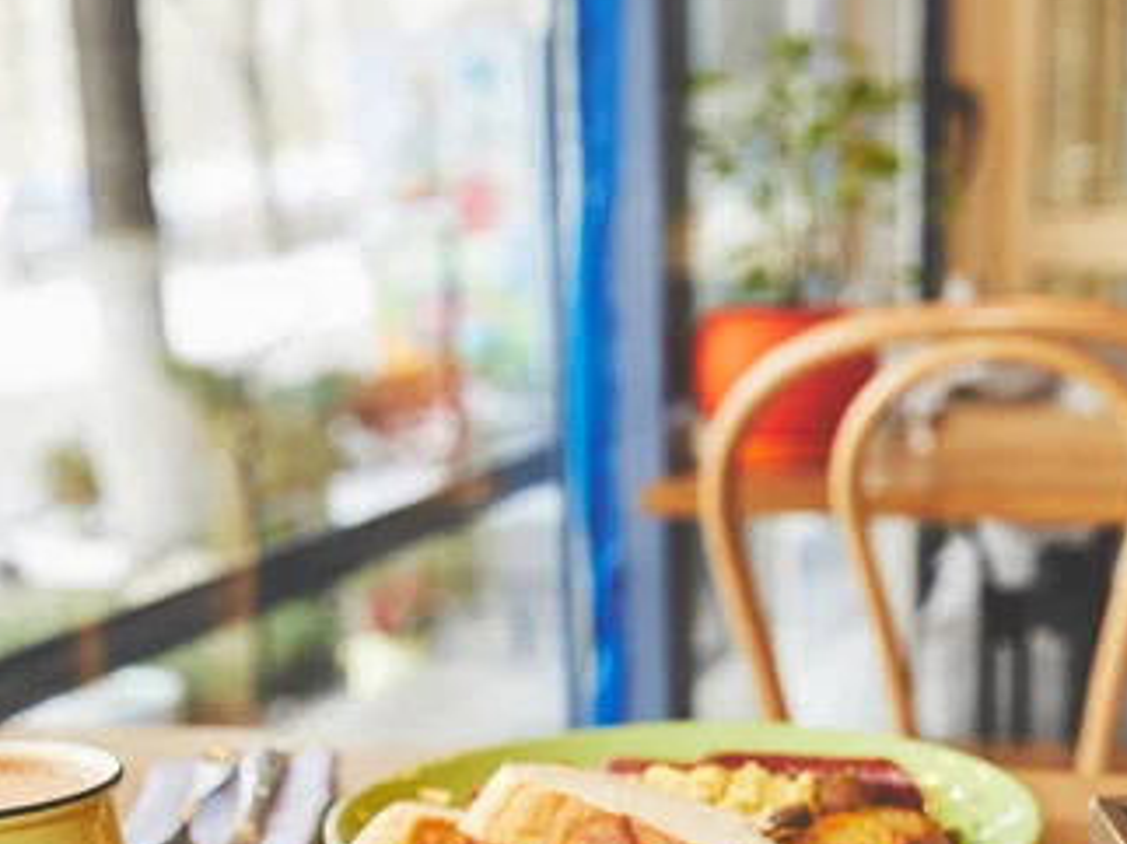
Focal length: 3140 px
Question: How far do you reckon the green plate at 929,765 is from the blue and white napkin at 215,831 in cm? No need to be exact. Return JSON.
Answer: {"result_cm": 28}

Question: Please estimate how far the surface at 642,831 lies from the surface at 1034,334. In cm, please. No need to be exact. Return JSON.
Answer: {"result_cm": 66}

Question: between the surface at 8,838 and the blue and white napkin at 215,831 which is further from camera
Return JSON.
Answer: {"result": "blue and white napkin at 215,831"}

